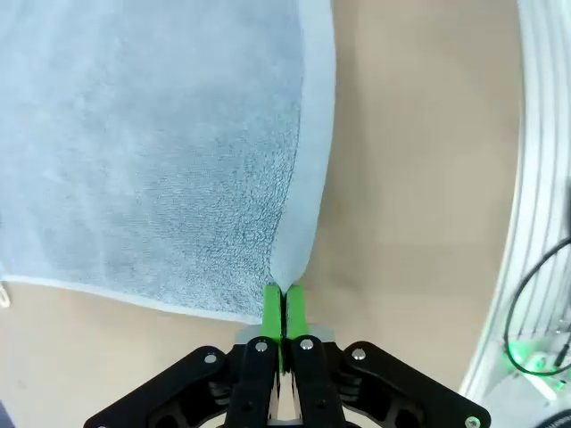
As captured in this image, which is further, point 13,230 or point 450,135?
point 13,230

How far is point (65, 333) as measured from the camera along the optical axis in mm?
248

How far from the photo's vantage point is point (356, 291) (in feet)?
0.70

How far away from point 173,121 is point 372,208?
13.4 centimetres

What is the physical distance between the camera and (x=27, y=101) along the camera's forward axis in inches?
7.83

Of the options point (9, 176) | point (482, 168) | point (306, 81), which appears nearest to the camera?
point (306, 81)

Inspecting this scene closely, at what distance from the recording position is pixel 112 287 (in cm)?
22.6

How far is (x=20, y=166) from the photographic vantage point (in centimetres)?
21.3

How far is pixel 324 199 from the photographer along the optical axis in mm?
200

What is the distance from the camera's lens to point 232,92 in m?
0.17

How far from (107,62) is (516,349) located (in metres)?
0.57

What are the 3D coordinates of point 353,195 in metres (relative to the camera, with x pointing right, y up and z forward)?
(0.043, 0.015, 0.198)

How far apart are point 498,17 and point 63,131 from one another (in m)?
0.33

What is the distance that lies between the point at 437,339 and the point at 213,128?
21.6 cm

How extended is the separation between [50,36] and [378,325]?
34.8 cm

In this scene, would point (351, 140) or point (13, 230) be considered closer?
point (351, 140)

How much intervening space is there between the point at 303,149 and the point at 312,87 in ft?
0.11

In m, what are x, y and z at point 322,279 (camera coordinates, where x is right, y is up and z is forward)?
(0.026, -0.040, 0.212)

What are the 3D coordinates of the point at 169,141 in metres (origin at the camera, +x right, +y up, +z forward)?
(-0.070, 0.048, 0.186)

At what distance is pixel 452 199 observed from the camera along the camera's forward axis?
0.19m

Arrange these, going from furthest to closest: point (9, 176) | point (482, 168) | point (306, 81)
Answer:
point (9, 176) > point (482, 168) > point (306, 81)

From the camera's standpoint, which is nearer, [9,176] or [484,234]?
[484,234]

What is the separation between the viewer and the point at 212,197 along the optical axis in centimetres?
18.9
